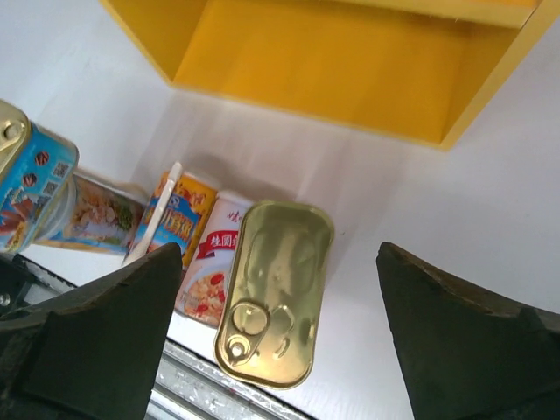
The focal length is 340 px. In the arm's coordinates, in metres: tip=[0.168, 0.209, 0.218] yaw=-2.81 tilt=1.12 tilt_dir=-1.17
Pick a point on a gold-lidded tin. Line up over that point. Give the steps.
Gold-lidded tin: pixel (276, 293)
Spot straight below the gripper: (291, 256)
Error right in the image ≈ -0.009 m
Error up in the image ≈ -0.020 m
Image right, in the arm's axes = (cos(yaw), sin(yaw)) = (cos(-2.81), sin(-2.81)) = (-0.946, -0.326)
Image up, in the arm's axes = (-sin(yaw), cos(yaw)) = (0.326, -0.946)
Move = error right * image right + error up * image up = -0.009 * (-0.946, -0.326) + (-0.020) * (0.326, -0.946) = (0.002, 0.022) m
Target = tip + move = (0.168, 0.209) + (0.002, 0.022) = (0.170, 0.231) m
Length of the move = sqrt(0.002^2 + 0.022^2) = 0.022 m
Lined up already (within 0.02 m)? 0.022 >= 0.02, so no
